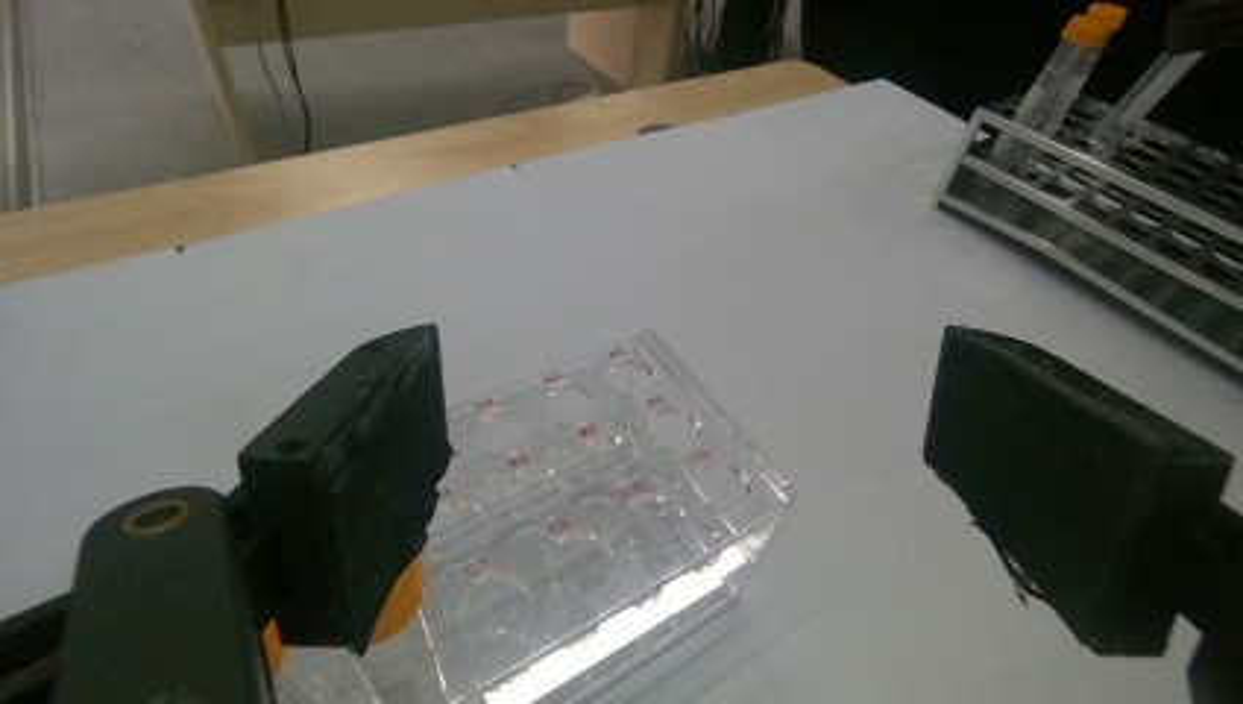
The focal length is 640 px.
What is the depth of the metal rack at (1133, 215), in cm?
39.6
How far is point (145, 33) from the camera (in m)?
2.040
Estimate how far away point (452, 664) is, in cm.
14.9
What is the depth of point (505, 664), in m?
0.152
